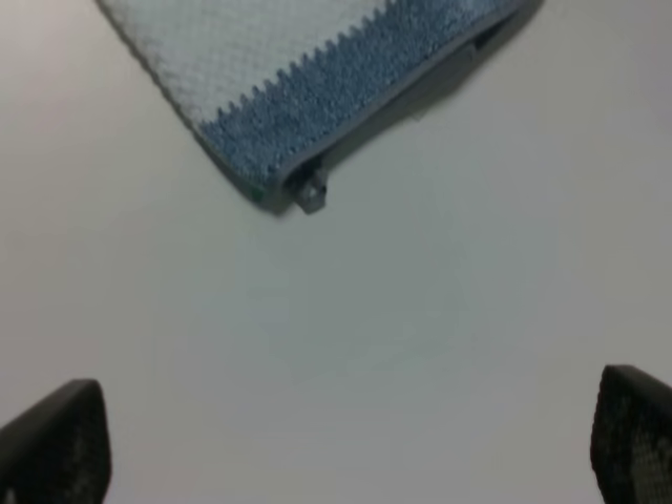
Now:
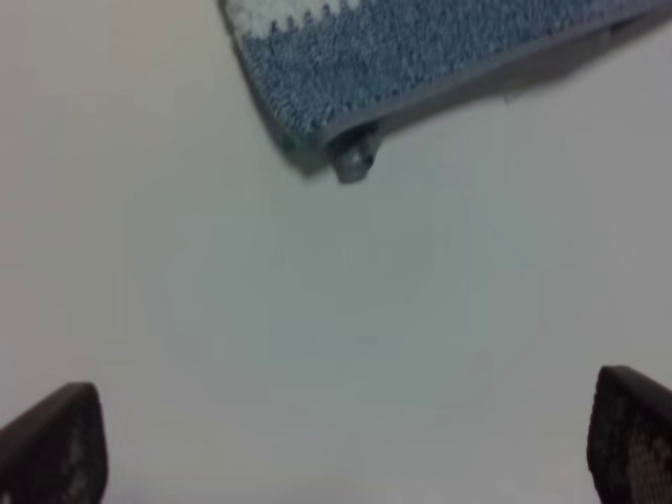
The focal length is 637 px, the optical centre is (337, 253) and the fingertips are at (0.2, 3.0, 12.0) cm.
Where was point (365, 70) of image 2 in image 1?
[298, 124]
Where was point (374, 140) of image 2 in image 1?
[322, 173]
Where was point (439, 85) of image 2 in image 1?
[357, 118]
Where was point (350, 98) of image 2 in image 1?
[292, 144]
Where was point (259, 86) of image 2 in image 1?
[221, 157]
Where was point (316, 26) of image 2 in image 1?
[251, 103]
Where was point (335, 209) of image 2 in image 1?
[307, 236]
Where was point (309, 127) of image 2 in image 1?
[267, 173]
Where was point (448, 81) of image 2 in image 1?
[363, 113]
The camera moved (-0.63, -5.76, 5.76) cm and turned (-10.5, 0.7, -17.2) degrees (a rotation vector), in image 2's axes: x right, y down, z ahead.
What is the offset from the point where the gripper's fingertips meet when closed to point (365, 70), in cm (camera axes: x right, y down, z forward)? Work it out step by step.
In image 1: (298, 124)
Lens distortion: small
Without the rotation = (298, 124) rotated by (10.5, -0.7, 17.2) degrees = (348, -9)
Parallax in y = -9 - 70 = -79 px
Pixels from centre = -9 - 253 = -262 px
Depth = (focal length × move down - pixels from centre × move ahead) / parallax = (637 × (-5.76) - (-262) × 5.76) / (-79) = (-3669.12 - (-1509.12)) / (-79) = -2160 / (-79) = 27.3 cm
Right of the camera = (x - centre x) × depth / focal length = (365 - 337) × 27.3 / 637 = 1.2 cm
Down from the camera = (y - centre y) × depth / focal length = (70 - 253) × 27.3 / 637 = -7.8 cm
From the fingertips = (right, down, depth) - fingertips = (1.2, -7.8, 27.3) - (0.2, 3.0, 12.0) = (1.0, -10.8, 15.3) cm
Would closing now pinch that exact spot? no
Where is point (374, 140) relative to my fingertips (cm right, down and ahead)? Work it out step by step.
In image 1: (322, 173)
Lens distortion: small
Without the rotation = (322, 173) rotated by (10.5, -0.7, 17.2) degrees = (357, 50)
Parallax in y = 50 - 140 = -90 px
Pixels from centre = 50 - 253 = -203 px
Depth = (focal length × move down - pixels from centre × move ahead) / parallax = (637 × (-5.76) - (-203) × 5.76) / (-90) = (-3669.12 - (-1169.28)) / (-90) = -2499.84 / (-90) = 27.8 cm
Right of the camera = (x - centre x) × depth / focal length = (374 - 337) × 27.8 / 637 = 1.6 cm
Down from the camera = (y - centre y) × depth / focal length = (140 - 253) × 27.8 / 637 = -4.9 cm
From the fingertips = (right, down, depth) - fingertips = (1.6, -4.9, 27.8) - (0.2, 3.0, 12.0) = (1.4, -7.9, 15.8) cm
Would closing now pinch that exact spot? no
